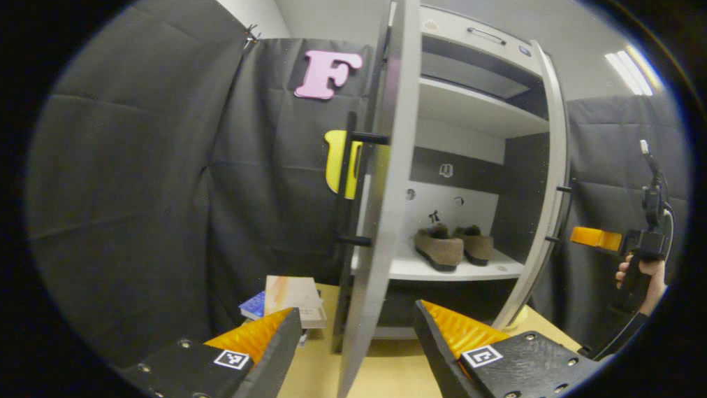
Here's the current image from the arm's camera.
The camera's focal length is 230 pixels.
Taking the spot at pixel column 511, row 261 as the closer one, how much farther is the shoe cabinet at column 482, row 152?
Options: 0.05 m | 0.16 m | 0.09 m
0.16 m
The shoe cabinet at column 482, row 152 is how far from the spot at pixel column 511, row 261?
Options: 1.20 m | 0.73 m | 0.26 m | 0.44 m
0.44 m
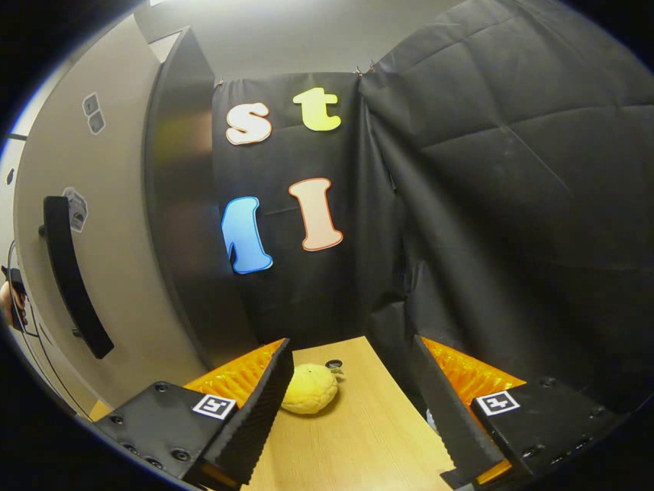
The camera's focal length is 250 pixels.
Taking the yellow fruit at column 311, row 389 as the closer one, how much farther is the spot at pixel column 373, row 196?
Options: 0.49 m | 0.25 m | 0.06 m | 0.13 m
0.49 m
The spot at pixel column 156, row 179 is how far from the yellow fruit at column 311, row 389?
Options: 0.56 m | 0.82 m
0.56 m
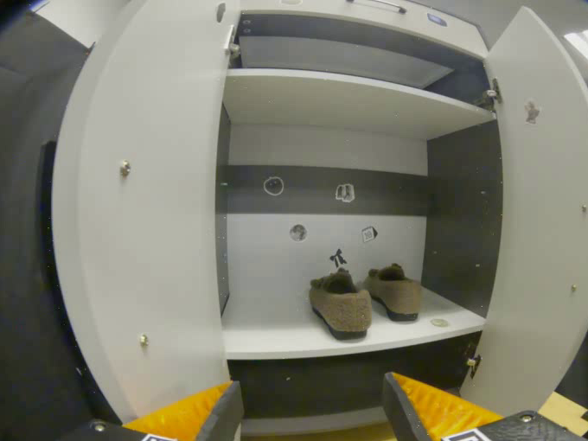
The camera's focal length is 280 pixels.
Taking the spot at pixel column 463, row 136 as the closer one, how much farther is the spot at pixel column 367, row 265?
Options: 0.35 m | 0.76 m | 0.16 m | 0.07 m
0.16 m
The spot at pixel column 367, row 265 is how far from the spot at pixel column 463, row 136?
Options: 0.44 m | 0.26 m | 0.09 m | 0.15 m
0.44 m
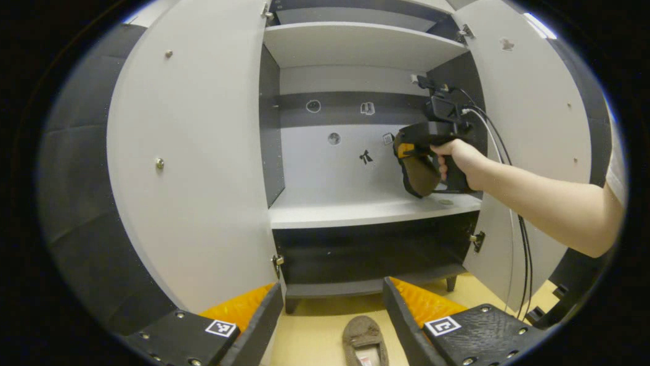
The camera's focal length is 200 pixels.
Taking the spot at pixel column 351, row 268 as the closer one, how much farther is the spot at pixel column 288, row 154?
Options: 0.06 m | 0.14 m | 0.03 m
0.14 m
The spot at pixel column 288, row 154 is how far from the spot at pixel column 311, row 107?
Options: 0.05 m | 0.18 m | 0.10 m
0.18 m
